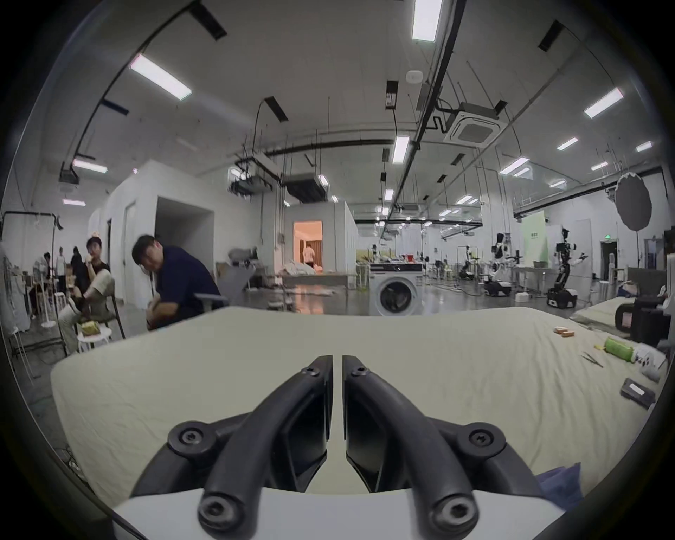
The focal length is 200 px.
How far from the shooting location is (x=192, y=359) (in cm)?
47.3

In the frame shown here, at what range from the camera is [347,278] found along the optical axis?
7.241 ft

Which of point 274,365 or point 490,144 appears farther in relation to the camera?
point 490,144

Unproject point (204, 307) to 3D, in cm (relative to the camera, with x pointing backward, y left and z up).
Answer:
(-110.6, 87.2, -24.1)

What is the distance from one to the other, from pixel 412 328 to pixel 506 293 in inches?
182.85

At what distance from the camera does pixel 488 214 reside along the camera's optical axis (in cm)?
558.6

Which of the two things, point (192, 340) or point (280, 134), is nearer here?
point (192, 340)

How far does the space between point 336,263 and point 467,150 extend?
697.4 cm

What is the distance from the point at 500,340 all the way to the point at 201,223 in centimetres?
660.3

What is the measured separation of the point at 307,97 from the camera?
405.5 centimetres

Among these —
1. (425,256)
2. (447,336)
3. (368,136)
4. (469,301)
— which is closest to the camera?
(447,336)

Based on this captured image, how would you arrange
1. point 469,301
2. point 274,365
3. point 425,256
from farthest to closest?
point 425,256 > point 469,301 > point 274,365

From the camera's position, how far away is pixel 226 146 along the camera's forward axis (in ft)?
18.839

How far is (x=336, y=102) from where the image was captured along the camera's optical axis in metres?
4.288

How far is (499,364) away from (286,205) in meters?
8.105

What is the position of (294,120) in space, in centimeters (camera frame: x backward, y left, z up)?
(-501.9, 137.6, 469.7)

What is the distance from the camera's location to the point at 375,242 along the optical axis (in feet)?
27.268

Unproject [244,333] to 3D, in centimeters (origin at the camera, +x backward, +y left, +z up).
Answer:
(-75.6, 39.2, -26.5)

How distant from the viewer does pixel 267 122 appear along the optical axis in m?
4.970

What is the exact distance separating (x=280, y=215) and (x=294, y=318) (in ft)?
21.981

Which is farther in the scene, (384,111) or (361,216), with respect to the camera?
(361,216)

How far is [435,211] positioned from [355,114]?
5385 mm

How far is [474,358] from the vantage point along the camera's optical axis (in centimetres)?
47.9
